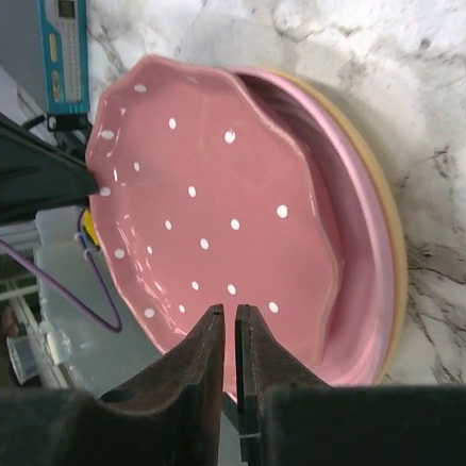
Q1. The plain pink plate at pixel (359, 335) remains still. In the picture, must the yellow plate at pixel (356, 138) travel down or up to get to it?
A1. Down

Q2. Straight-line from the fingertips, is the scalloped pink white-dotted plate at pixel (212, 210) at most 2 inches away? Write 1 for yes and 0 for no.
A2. 0

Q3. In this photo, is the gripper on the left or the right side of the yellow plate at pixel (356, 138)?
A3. Left

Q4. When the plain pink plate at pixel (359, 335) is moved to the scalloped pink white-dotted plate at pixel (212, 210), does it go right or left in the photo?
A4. Left

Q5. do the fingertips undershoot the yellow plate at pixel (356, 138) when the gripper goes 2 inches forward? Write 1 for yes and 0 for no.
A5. 1

